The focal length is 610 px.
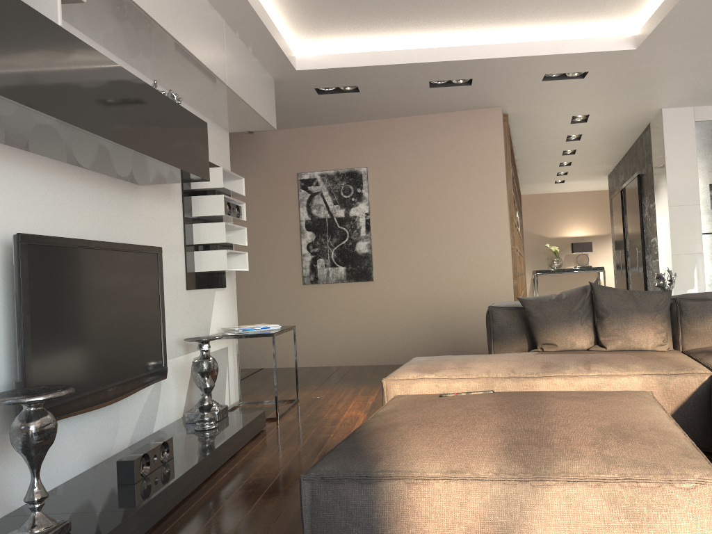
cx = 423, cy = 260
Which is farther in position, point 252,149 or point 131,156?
point 252,149

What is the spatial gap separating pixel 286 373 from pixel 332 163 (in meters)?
2.18

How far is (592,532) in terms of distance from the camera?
4.69 ft

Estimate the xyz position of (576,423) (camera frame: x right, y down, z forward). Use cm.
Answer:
(44, 47, 177)

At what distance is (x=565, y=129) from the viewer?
23.5ft

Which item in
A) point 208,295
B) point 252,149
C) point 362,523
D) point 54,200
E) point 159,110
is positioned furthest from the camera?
point 252,149

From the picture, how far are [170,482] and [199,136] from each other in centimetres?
172

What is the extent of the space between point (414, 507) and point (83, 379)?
1657 millimetres

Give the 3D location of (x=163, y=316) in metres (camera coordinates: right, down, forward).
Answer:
(-1.36, 0.29, 3.20)

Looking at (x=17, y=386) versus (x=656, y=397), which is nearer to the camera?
(x=17, y=386)

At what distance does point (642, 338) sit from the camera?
3253 mm

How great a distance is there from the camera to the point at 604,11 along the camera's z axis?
171 inches

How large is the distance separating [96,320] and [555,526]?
2.08m

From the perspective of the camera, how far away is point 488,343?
12.4 feet

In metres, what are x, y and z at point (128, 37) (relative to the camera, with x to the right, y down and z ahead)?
(-1.41, -1.07, 2.92)

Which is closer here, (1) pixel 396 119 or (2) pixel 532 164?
(1) pixel 396 119

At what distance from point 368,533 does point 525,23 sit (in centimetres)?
392

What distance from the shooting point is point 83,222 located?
2775 mm

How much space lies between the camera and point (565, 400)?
2.06 meters

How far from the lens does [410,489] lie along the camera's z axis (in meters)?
1.54

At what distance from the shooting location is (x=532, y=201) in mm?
13107

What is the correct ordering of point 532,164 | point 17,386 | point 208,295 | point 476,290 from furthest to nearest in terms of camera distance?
point 532,164 → point 476,290 → point 208,295 → point 17,386

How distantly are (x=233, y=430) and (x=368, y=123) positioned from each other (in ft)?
12.5
